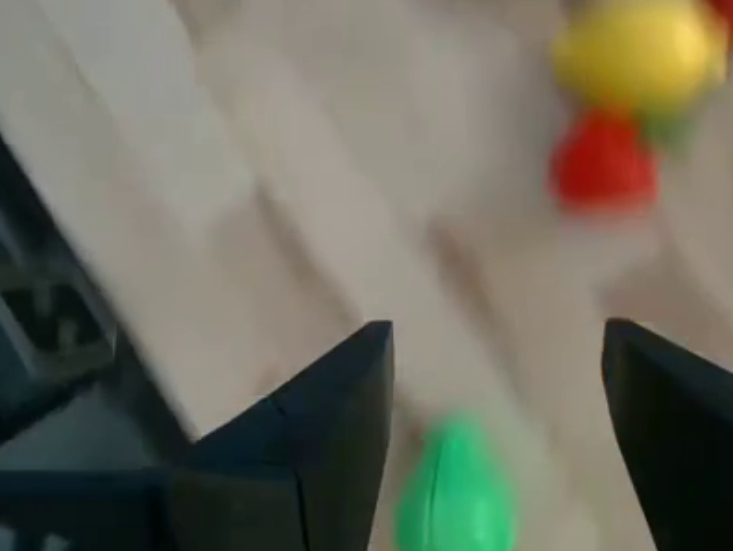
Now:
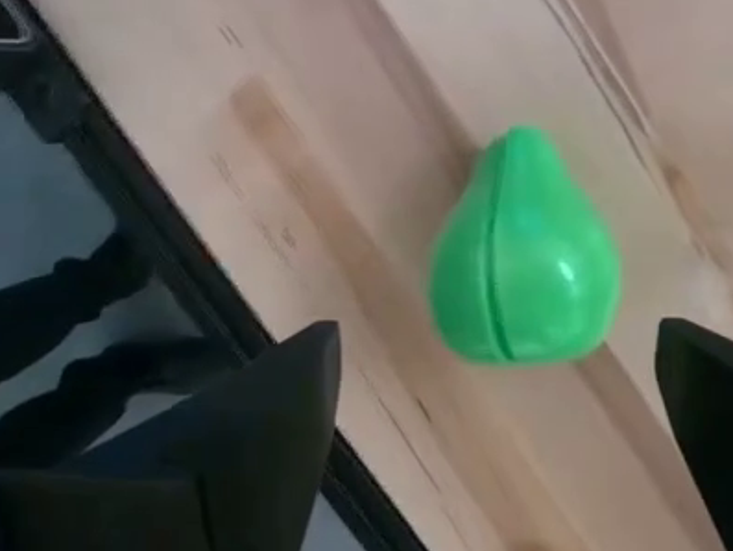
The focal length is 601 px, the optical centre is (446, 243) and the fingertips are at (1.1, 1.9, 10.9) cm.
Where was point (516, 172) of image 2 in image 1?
[451, 460]
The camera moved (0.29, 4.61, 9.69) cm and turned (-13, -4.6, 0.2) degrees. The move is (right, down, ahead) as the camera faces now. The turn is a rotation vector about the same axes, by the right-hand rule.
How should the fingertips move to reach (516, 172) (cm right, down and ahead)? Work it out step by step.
Same point in image 1: (451, 460)
Lens distortion: small
Corrected for the turn = (451, 460) rotated by (13, 4.6, -0.2) degrees = (499, 316)
Parallax in y = 316 − 172 = 144 px
Pixels from centre = 316 − 243 = 73 px
Depth = (focal length × move down − pixels from centre × move ahead) / parallax = (601 × 4.61 − 73 × 9.69) / 144 = (2770.61 − 707.37) / 144 = 2063.24 / 144 = 14.3 cm
Right of the camera = (x − centre x) × depth / focal length = (516 − 446) × 14.3 / 601 = 1.7 cm
Down from the camera = (y − centre y) × depth / focal length = (172 − 243) × 14.3 / 601 = -1.7 cm
From the fingertips = (right, down, depth) − fingertips = (1.7, -1.7, 14.3) − (1.1, 1.9, 10.9) = (0.6, -3.6, 3.4) cm
Between the fingers? no
